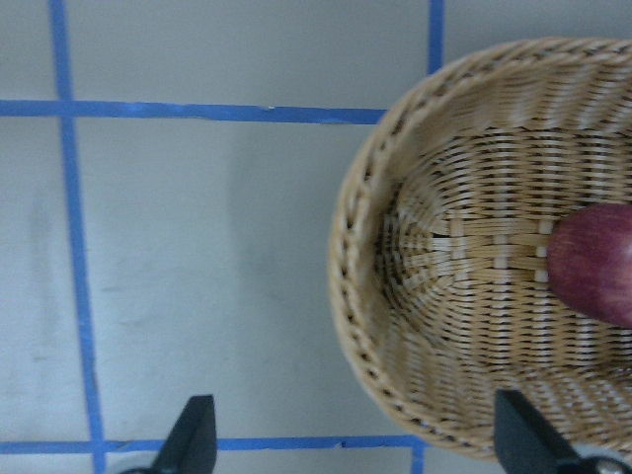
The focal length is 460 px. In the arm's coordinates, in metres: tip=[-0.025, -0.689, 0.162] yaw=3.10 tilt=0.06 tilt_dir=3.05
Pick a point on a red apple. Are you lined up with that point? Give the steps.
Red apple: at (589, 252)
Where the gripper would land: (321, 294)
Gap right in the image ≈ 0.151 m
Gap up in the image ≈ 0.034 m
Image right, in the arm's axes = (cos(yaw), sin(yaw)) = (cos(3.10), sin(3.10)) = (-0.999, 0.042)
Image up, in the arm's axes = (-sin(yaw), cos(yaw)) = (-0.042, -0.999)
Move = gap right × image right + gap up × image up = 0.151 × (-0.999, 0.042) + 0.034 × (-0.042, -0.999) = (-0.152, -0.028) m
Goal = tip + move = (-0.025, -0.689) + (-0.152, -0.028) = (-0.177, -0.717) m
Length of the move = √((-0.152)² + (-0.028)²) = 0.155 m
Lined up (within 0.02 m)? 0.155 ≥ 0.02, so no
